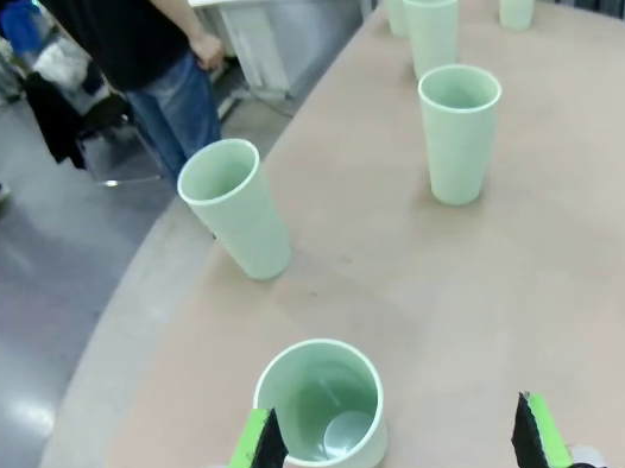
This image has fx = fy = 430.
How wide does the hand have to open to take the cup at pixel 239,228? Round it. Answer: 7 cm
